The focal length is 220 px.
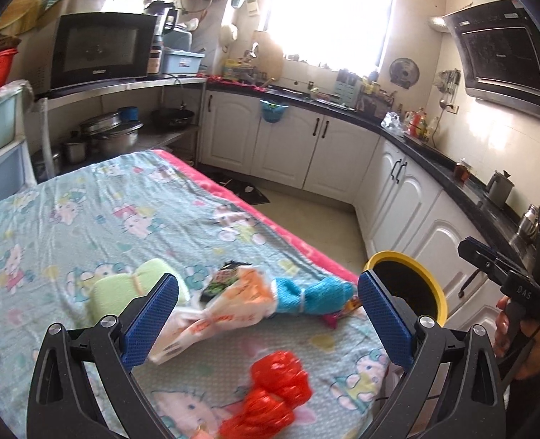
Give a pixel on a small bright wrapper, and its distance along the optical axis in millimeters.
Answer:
(341, 312), 292 millimeters

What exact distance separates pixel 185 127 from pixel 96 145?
0.697m

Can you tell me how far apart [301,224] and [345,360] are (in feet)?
4.082

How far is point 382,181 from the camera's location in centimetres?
118.9

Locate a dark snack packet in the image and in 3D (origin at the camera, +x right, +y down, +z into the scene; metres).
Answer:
[226, 278], at (-0.060, 0.082, 0.294)

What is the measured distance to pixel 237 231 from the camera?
15.86 inches

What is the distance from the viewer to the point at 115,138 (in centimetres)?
73.0

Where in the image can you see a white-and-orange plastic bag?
[222,310]

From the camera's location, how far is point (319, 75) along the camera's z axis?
5.255ft

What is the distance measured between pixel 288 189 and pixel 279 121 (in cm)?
52.4

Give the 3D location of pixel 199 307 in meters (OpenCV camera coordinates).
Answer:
(-0.093, 0.117, 0.268)

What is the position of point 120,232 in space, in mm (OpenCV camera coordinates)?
(-263, 24, 325)

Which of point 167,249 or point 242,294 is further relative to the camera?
point 167,249

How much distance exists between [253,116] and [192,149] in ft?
1.750

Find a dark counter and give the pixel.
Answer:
[444,166]

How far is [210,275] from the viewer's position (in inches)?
12.35

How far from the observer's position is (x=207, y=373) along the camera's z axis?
19.9 cm

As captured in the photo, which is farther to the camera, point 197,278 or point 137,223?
point 137,223

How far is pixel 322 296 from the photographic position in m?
0.278

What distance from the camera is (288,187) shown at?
1669 mm

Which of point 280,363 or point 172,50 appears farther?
point 172,50

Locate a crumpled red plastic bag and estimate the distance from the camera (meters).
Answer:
(273, 396), 0.159 meters

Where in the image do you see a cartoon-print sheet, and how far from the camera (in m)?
(104, 210), 0.353 m
